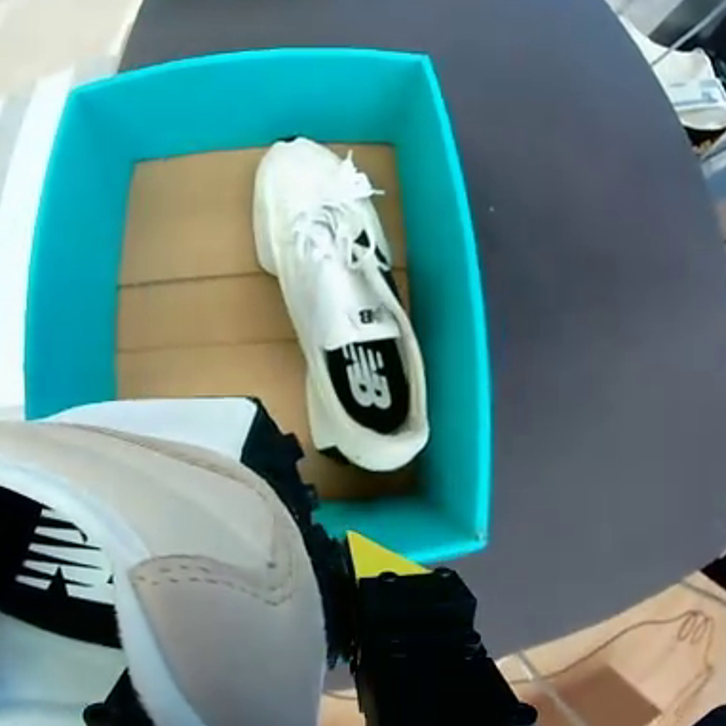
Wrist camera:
To grasp the shoe at [322, 242], what opening width is needed? No need to be exact. Answer in a sentence.
For the shoe at [322, 242], the width is 7 centimeters.
How far apart are the shoebox at [152, 303] and the white logo at [367, 384] in real space, point to point? No need to be exact. Answer in a sentence.
The real-world distance between the shoebox at [152, 303] and the white logo at [367, 384] is approximately 21 centimeters.
